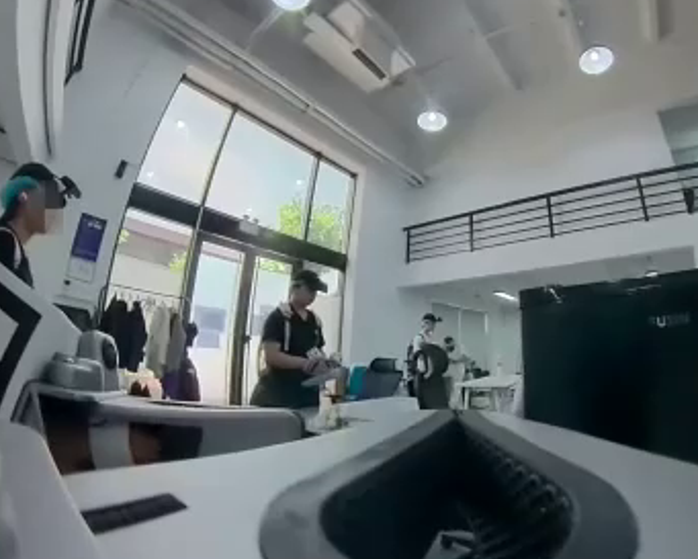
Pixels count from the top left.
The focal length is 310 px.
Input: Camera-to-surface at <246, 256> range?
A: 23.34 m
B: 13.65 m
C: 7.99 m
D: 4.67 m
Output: D
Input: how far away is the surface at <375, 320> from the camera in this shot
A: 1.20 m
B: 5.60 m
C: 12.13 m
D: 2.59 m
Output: B
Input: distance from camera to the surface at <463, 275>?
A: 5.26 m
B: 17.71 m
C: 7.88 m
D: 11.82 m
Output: A
